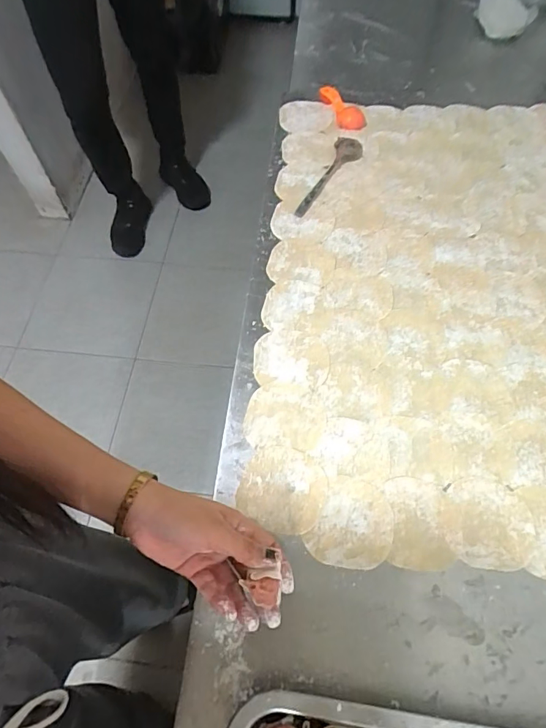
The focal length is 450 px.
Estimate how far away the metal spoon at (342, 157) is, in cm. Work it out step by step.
Edges: (348, 137), (301, 217)
Actual size across the line of sight ≈ 13.3 cm
Apparent size = √((348 − 301)² + (217 − 137)²) = 93 px
Distance = focal length × actual size ÷ apparent size = 450 × 13.3 ÷ 93 = 64.4 cm
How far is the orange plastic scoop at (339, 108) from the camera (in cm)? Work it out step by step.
Edges: (327, 85), (356, 130)
Actual size across the line of sight ≈ 8.5 cm
Apparent size = √((356 − 327)² + (130 − 85)²) = 54 px
Distance = focal length × actual size ÷ apparent size = 450 × 8.5 ÷ 54 = 70.8 cm
